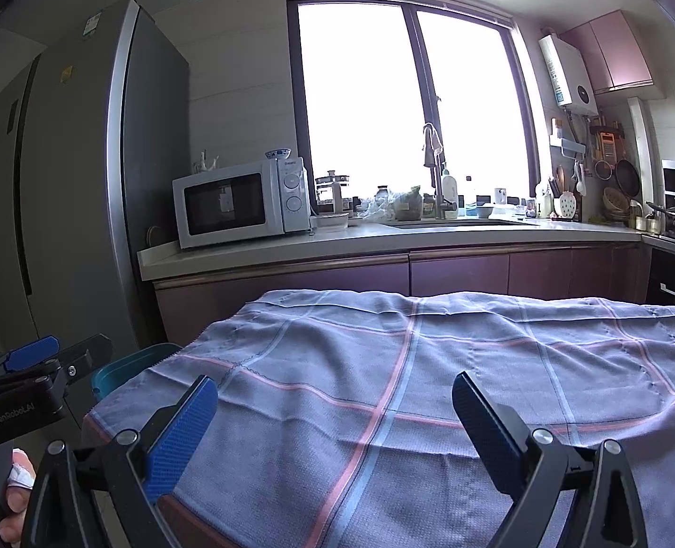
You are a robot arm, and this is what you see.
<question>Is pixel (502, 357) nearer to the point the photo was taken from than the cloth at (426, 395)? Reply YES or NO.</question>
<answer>NO</answer>
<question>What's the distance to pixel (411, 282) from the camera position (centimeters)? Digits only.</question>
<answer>76.1</answer>
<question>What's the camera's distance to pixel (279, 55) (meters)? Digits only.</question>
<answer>1.073</answer>
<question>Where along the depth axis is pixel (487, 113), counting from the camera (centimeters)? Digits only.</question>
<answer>134.7</answer>
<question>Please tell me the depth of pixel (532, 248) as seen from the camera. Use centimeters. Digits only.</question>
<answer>78.3</answer>
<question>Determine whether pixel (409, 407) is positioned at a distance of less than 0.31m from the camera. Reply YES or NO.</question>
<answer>YES</answer>
